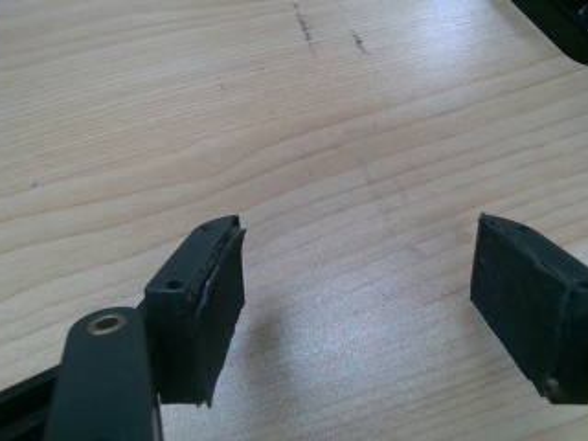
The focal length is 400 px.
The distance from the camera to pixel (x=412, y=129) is 149 millimetres.
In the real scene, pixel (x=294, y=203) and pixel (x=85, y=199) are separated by 77 millimetres, point to point.
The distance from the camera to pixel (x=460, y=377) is 106 millimetres.
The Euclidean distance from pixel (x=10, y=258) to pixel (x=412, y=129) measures 150 millimetres.
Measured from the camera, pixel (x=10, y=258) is 141 millimetres away.
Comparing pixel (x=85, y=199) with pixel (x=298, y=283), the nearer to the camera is pixel (x=298, y=283).
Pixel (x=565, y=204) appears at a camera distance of 127 millimetres.
